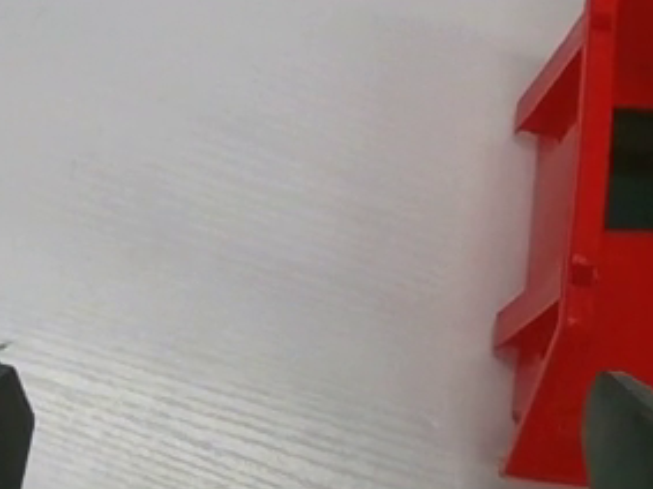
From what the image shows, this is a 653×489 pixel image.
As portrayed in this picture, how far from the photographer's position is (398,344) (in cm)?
36.6

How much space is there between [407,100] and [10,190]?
6.12 inches

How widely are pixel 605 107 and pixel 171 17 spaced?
0.174 metres

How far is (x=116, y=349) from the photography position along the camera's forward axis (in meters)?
0.350

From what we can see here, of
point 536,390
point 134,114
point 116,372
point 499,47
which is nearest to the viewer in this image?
point 536,390

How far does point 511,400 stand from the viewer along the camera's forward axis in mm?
365

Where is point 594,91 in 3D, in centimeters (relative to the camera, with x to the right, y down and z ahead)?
(8.6, -4.9, 32.3)

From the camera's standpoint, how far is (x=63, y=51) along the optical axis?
38.5 cm

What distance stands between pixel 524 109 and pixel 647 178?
0.189 ft

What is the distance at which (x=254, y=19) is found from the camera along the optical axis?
402 mm

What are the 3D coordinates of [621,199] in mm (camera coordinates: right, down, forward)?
(117, -18, 397)

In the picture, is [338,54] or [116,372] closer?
[116,372]

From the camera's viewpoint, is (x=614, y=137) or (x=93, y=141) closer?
(x=93, y=141)

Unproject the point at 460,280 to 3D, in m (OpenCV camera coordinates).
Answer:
(0.050, 0.014, 0.378)

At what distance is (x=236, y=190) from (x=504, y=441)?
135 mm

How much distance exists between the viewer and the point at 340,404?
14.00 inches

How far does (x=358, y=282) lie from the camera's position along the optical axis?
0.372m

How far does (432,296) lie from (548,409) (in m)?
0.077

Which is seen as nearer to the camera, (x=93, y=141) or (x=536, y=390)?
(x=536, y=390)

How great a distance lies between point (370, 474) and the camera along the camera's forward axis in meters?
0.349

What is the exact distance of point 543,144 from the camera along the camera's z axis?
39.1 cm

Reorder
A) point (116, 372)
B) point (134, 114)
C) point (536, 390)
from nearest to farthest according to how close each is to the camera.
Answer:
point (536, 390), point (116, 372), point (134, 114)

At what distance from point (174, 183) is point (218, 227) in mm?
23
